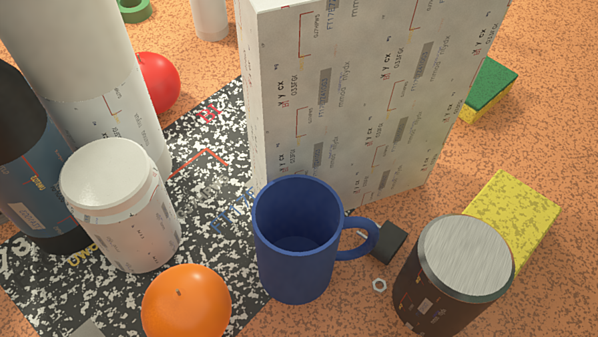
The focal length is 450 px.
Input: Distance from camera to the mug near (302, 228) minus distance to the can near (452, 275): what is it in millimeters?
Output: 116 mm
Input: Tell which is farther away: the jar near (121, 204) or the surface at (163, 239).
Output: the surface at (163, 239)
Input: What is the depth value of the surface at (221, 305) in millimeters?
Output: 368 mm
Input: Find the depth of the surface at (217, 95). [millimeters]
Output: 578 mm
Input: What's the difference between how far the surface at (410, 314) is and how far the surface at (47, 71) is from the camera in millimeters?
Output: 59 mm
